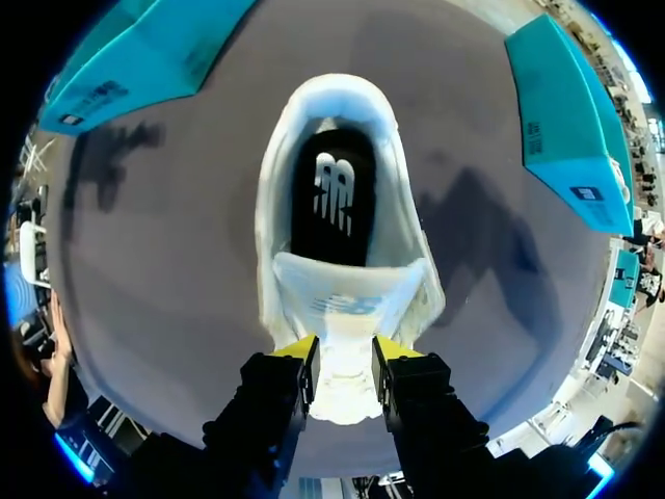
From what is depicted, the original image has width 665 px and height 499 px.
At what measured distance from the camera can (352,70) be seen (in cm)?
16.7

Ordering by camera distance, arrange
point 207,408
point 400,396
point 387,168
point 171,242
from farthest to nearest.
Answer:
point 207,408, point 171,242, point 387,168, point 400,396

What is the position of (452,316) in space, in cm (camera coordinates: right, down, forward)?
(12.4, 7.2, 23.0)

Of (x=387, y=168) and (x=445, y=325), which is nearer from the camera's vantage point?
(x=387, y=168)

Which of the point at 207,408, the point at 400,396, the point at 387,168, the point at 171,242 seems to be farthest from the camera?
the point at 207,408

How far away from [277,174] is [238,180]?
0.097 meters

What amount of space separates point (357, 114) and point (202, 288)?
0.210 m

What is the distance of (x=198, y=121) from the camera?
156 millimetres

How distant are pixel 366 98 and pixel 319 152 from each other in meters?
0.073

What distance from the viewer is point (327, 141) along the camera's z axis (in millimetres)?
140

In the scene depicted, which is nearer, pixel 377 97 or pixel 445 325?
pixel 377 97

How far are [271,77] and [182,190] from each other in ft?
0.483

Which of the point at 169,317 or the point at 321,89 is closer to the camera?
the point at 321,89

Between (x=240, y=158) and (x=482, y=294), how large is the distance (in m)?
0.306

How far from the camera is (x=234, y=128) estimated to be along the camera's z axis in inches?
6.49

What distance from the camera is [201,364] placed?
20.3 centimetres

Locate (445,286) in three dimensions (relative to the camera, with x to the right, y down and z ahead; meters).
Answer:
(0.107, 0.033, 0.220)

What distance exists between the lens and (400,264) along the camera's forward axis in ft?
0.408

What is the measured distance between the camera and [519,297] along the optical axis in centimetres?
24.4

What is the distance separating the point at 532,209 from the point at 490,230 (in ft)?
0.326

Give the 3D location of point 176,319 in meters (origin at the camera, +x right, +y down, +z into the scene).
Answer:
(-0.199, 0.075, 0.189)

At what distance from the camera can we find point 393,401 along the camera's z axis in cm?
6.7

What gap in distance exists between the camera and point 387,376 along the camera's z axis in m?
0.081
